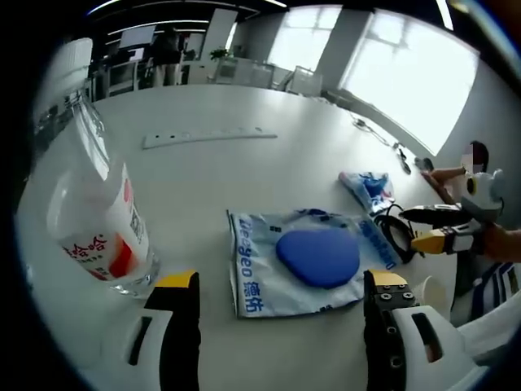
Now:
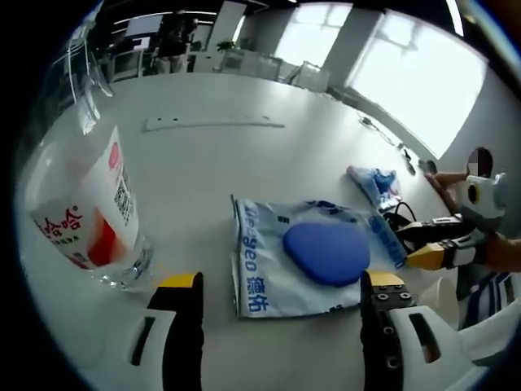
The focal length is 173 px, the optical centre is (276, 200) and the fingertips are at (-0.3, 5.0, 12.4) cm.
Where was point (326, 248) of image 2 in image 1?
[316, 254]
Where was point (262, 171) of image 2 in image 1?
[256, 183]
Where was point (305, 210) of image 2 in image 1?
[296, 219]
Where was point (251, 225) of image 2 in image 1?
[246, 236]
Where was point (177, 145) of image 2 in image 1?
[175, 162]
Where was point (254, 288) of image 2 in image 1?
[250, 291]
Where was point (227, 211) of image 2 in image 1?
[223, 224]
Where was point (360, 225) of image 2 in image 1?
[350, 229]
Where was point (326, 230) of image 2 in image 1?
[317, 237]
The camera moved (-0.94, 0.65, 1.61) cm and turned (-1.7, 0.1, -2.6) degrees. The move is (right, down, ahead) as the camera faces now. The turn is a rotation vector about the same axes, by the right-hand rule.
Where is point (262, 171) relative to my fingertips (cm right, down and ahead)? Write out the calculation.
In image 1: (256, 183)
Lens distortion: small
Without the rotation = (256, 183) rotated by (1.7, -0.1, 2.6) degrees = (257, 177)
Parallax in y = 177 - 171 = 6 px, too small to triangulate
Depth by eye ≈ 22.8 cm
Right of the camera = (x - centre x) * depth / focal length = (262 - 276) * 22.8 / 173 = -1.8 cm
Down from the camera = (y - centre y) * depth / focal length = (171 - 200) * 22.8 / 173 = -3.8 cm
From the fingertips = (right, down, depth) - fingertips = (-1.8, -3.8, 22.8) - (-0.3, 5.0, 12.4) = (-1.5, -8.8, 10.4) cm
Between the fingers? no
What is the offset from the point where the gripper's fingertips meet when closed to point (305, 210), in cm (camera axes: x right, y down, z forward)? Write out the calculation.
In image 1: (296, 219)
Lens distortion: small
Without the rotation = (296, 219) rotated by (1.7, -0.1, 2.6) degrees = (295, 215)
Parallax in x = 295 - 305 = -10 px
Pixels from centre = 295 - 276 = 19 px
Depth = (focal length * move right - pixels from centre * move ahead) / parallax = (173 * (-0.94) - 19 * 1.61) / (-10) = (-162.62 - 30.59) / (-10) = -193.21 / (-10) = 19.3 cm
Right of the camera = (x - centre x) * depth / focal length = (305 - 276) * 19.3 / 173 = 3.2 cm
Down from the camera = (y - centre y) * depth / focal length = (210 - 200) * 19.3 / 173 = 1.1 cm
From the fingertips = (right, down, depth) - fingertips = (3.2, 1.1, 19.3) - (-0.3, 5.0, 12.4) = (3.5, -3.9, 6.9) cm
Between the fingers? no
